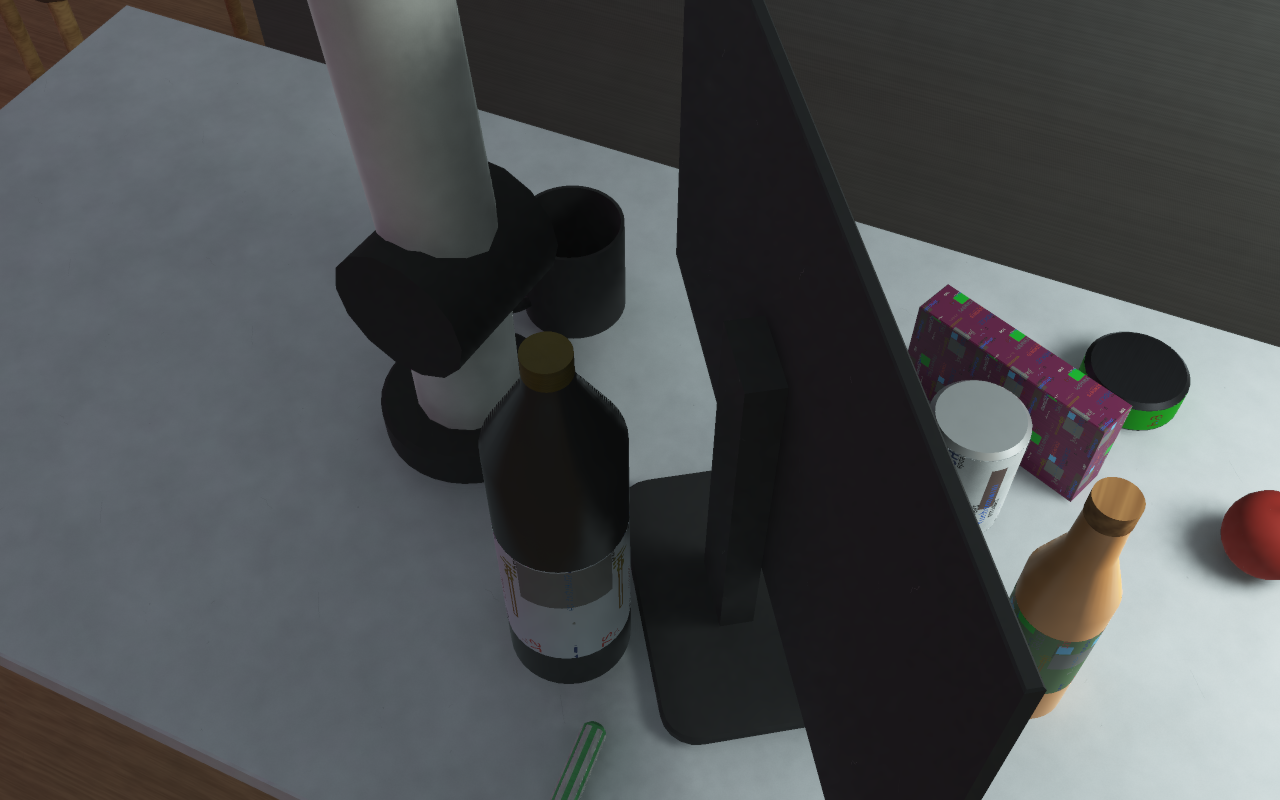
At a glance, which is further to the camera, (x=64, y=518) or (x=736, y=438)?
(x=64, y=518)

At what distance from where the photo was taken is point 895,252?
114.4 centimetres

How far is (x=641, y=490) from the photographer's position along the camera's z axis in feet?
3.17

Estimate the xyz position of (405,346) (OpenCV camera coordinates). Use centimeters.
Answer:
(-16.7, -3.8, 87.8)

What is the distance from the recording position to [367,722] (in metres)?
0.86

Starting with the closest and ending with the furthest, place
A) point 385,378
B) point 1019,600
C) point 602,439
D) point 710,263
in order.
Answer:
point 602,439 → point 1019,600 → point 710,263 → point 385,378

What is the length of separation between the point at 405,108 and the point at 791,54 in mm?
683

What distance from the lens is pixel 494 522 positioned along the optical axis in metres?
0.75

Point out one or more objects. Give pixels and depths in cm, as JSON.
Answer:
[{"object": "monitor", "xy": [813, 474], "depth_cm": 66.0}]

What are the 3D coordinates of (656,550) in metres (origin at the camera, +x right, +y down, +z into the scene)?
(0.013, 0.114, 0.932)

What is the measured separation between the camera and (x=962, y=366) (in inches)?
38.50

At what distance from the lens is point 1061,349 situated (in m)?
1.07

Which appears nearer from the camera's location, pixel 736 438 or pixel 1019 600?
pixel 736 438

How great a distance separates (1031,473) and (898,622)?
1.606 ft

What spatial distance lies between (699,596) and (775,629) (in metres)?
0.06

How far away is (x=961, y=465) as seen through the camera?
87.7cm

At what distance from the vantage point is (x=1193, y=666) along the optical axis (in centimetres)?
88.4

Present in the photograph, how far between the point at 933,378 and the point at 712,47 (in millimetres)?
373
